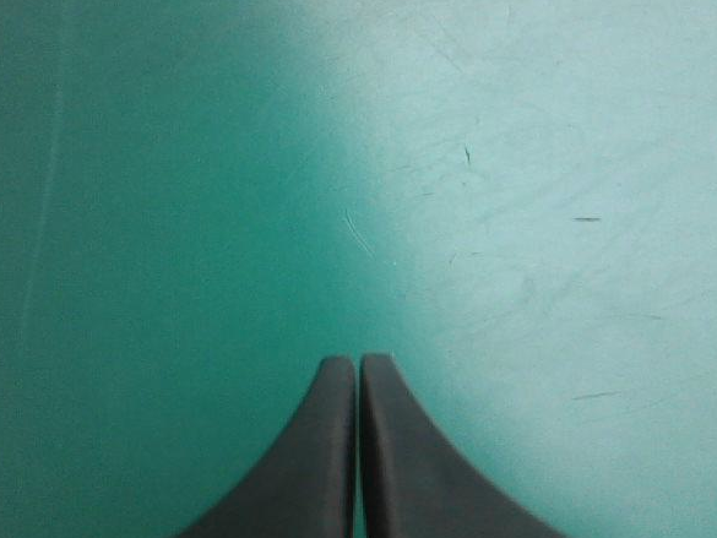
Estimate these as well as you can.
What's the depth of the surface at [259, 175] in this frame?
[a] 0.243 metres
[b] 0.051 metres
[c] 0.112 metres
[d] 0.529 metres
a
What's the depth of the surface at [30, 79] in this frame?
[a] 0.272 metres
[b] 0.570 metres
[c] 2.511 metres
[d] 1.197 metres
a
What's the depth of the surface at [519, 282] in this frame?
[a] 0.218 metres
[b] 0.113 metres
a
